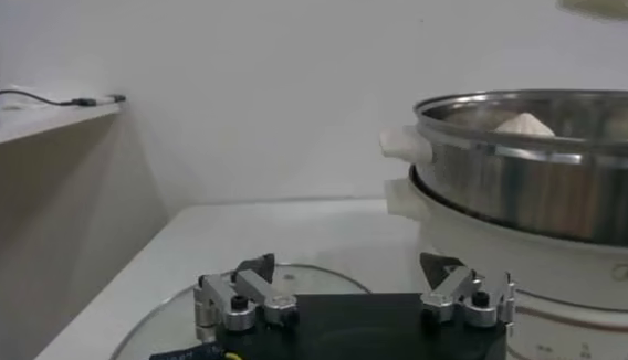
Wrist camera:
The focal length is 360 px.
As for pixel x=59, y=317 and pixel x=71, y=358, the farther away is pixel x=59, y=317.
As for pixel x=32, y=313 and pixel x=579, y=358, the farther away is pixel x=32, y=313.
As for pixel x=20, y=356 and pixel x=64, y=230, the farther away is pixel x=20, y=356.
The z-distance from the camera to pixel x=20, y=237 is 80 centimeters.
